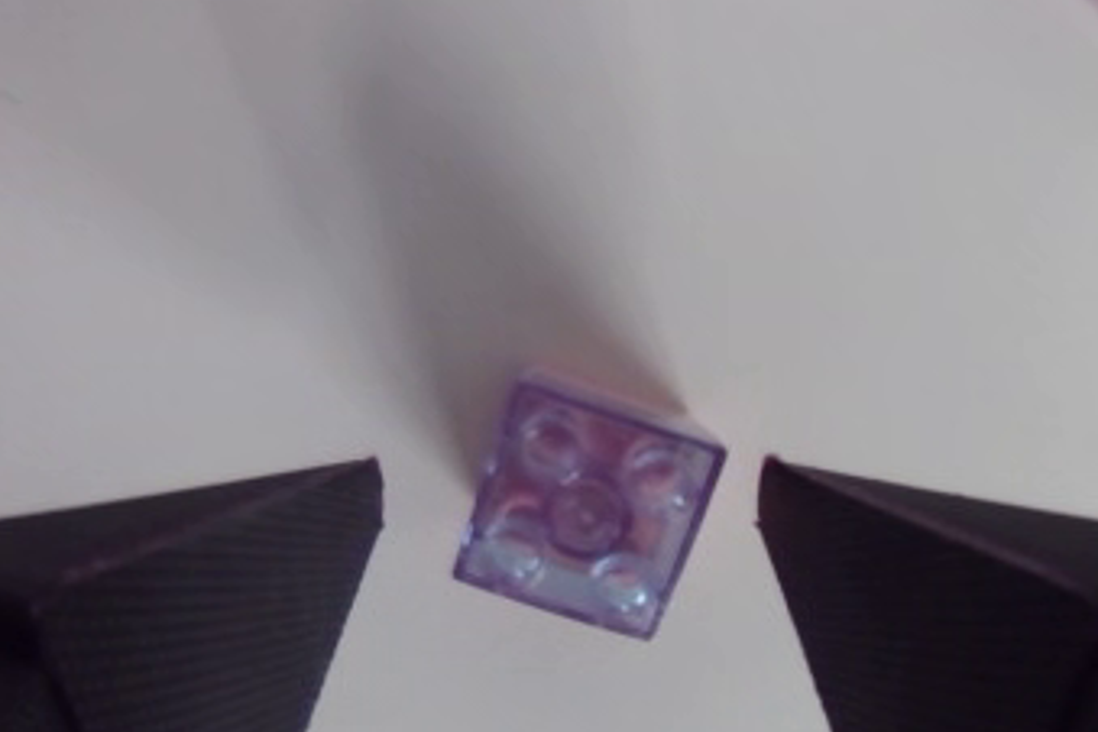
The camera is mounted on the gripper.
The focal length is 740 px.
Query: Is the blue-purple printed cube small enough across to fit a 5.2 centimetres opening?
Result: Yes
